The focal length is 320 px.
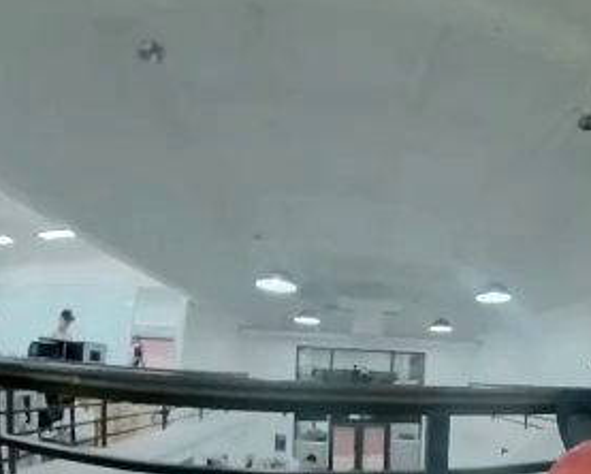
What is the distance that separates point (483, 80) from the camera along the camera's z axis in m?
2.570

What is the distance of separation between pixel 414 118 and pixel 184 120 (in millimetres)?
2360

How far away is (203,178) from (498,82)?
11.404 feet

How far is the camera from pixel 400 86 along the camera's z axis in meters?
2.949

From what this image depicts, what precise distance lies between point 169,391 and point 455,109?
10.566 feet

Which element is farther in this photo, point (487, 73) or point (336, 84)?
point (336, 84)

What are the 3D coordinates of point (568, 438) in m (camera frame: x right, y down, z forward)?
(0.606, 0.444, 0.452)

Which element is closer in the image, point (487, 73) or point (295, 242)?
point (487, 73)

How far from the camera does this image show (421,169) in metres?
3.695

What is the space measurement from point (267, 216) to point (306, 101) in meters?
2.003

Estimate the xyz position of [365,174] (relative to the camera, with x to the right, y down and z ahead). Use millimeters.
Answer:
(796, -772, 4003)

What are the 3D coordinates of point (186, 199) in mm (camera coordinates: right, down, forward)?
(-1474, -532, 4862)

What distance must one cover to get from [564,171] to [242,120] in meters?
3.507

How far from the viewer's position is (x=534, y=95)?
8.023 ft

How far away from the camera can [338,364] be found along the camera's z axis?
5.498m

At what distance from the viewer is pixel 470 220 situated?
4096 millimetres

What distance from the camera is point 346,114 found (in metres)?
3.377

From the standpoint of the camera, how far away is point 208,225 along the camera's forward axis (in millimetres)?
5240

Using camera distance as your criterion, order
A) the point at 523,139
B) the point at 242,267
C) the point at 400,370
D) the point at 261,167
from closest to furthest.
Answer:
the point at 523,139, the point at 261,167, the point at 400,370, the point at 242,267

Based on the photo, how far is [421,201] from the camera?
13.527 ft

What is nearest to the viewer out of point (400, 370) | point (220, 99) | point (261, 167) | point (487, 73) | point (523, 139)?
point (487, 73)

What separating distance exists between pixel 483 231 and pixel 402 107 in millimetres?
2220
